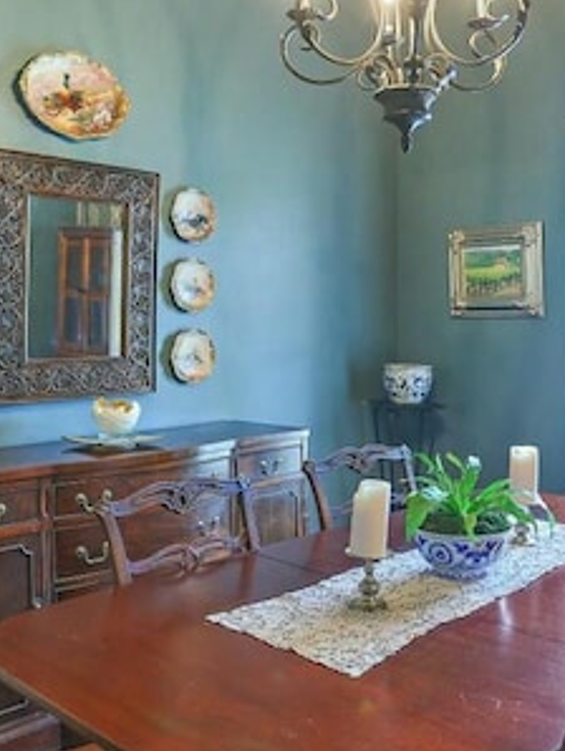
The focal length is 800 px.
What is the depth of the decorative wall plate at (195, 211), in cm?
350.8
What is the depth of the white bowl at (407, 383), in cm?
419.5
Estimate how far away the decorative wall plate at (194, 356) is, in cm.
351.2
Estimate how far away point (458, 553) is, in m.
1.832
